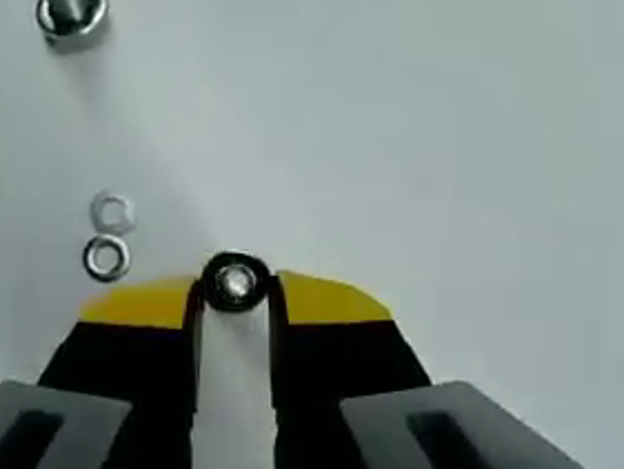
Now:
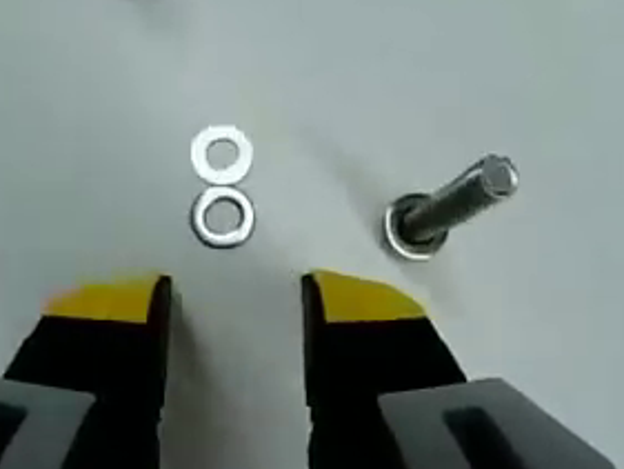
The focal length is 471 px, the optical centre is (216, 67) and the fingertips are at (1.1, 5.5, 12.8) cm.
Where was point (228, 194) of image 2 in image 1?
[112, 241]
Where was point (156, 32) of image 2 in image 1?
[86, 104]
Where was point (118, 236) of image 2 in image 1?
[32, 260]
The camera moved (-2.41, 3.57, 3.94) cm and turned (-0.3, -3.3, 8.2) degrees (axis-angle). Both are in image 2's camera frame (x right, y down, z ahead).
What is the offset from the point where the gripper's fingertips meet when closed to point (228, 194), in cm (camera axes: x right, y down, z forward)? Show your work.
Same point in image 1: (112, 241)
Lens distortion: too large to triangulate
Estimated depth ≈ 13.9 cm
Right of the camera = (x - centre x) × depth / focal length = (228 - 216) × 13.9 / 471 = 0.4 cm
Down from the camera = (y - centre y) × depth / focal length = (194 - 67) × 13.9 / 471 = 3.7 cm
Offset = (right, down, depth) - fingertips = (0.4, 3.7, 13.9) - (1.1, 5.5, 12.8) = (-0.7, -1.8, 1.1) cm
Is that point where the fingertips would close? maybe
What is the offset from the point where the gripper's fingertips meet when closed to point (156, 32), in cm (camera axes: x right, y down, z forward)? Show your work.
Same point in image 1: (86, 104)
Lens distortion: small
Corrected for the turn = (86, 104) rotated by (0.3, 3.3, -8.2) degrees = (121, 117)
Parallax in y = 117 - 32 = 85 px
Pixels from centre = 117 - 67 = 50 px
Depth = (focal length × move down - pixels from centre × move ahead) / parallax = (471 × 3.57 - 50 × 3.94) / 85 = (1681.47 - 197) / 85 = 1484.47 / 85 = 17.5 cm
Right of the camera = (x - centre x) × depth / focal length = (156 - 216) × 17.5 / 471 = -2.2 cm
Down from the camera = (y - centre y) × depth / focal length = (32 - 67) × 17.5 / 471 = -1.3 cm
Offset = (right, down, depth) - fingertips = (-2.2, -1.3, 17.5) - (1.1, 5.5, 12.8) = (-3.3, -6.8, 4.7) cm
Is that point where the fingertips would close? no
